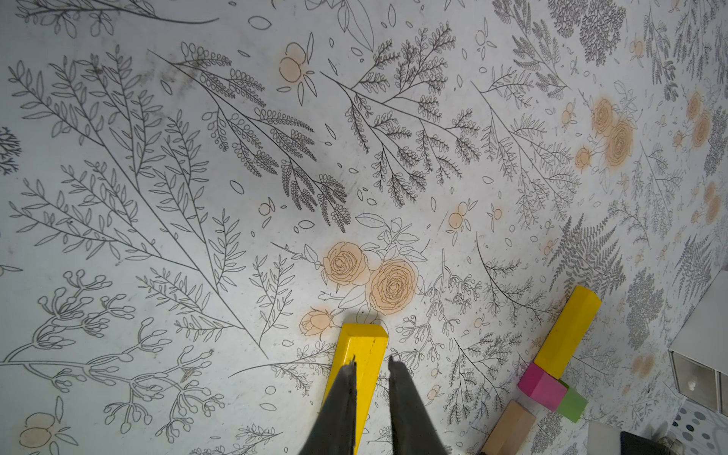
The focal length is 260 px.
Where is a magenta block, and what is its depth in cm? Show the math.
Location: (539, 384)
Edge pixels: (534, 399), (551, 376)
Size in pixels = sqrt((551 - 534)^2 + (399 - 376)^2) = 29 px
Actual size: about 2.9 cm
Depth = focal length * actual size / size in pixels = 260 * 2.9 / 29 = 26.0 cm
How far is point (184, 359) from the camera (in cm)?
13.8
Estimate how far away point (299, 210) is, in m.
0.145
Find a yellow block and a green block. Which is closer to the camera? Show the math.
Yellow block: at (572, 324), depth: about 26.2 cm
Green block: at (572, 405), depth: about 29.8 cm
Depths: 26.2 < 29.8
Answer: yellow block
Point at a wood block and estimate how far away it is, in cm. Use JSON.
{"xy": [506, 438], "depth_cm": 25.9}
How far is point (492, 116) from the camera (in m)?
0.184
